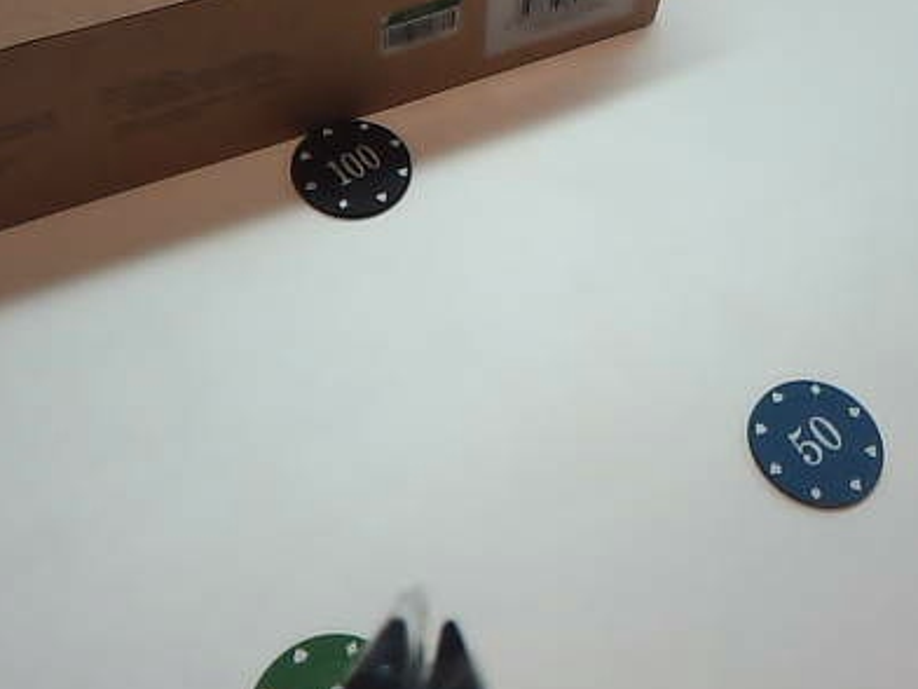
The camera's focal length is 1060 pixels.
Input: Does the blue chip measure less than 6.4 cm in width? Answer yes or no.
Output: yes
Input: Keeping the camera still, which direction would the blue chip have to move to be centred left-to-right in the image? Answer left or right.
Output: left
